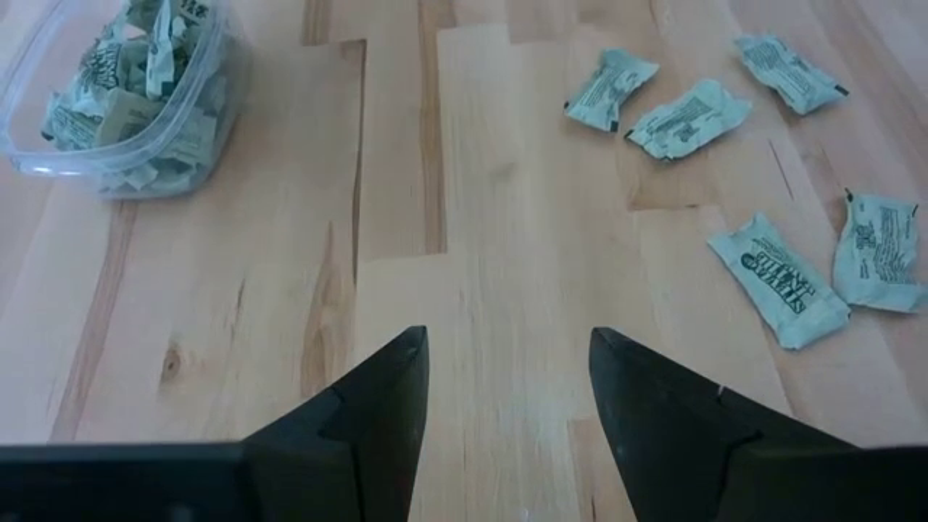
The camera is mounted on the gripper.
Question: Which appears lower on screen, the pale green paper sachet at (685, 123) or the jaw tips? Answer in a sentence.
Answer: The jaw tips are lower in the image.

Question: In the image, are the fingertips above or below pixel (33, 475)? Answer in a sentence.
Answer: The fingertips appear above pixel (33, 475) in the image.

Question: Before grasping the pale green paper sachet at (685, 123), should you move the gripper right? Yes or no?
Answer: yes

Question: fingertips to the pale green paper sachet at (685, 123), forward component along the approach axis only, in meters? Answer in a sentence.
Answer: Ignoring sideways offset, the pale green paper sachet at (685, 123) is ahead of the fingertips along the gripper's pointing direction by 0.153 meters.

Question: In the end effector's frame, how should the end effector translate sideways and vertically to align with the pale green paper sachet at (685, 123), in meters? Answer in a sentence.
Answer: Aligning the claw with the pale green paper sachet at (685, 123) in gripper coordinates takes 0.100 meters right and 0.042 meters up.

